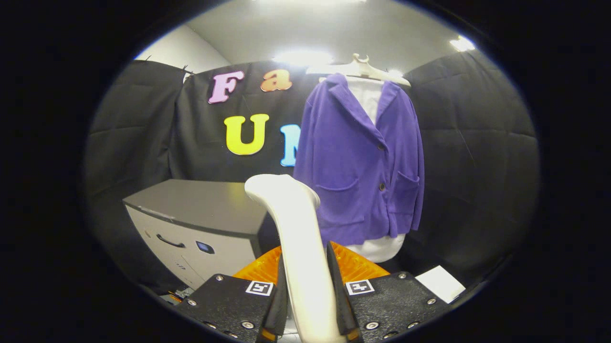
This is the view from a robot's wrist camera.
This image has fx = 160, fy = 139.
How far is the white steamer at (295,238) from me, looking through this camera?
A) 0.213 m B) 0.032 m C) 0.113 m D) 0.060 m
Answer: C
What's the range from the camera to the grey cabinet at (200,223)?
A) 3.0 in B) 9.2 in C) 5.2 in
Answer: B
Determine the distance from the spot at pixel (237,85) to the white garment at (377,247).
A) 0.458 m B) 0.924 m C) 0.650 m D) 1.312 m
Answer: D
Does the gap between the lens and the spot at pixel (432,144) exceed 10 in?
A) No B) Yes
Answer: B
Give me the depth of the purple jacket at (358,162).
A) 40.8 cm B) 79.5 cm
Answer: A
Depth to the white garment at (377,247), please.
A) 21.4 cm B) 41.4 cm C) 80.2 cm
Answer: B
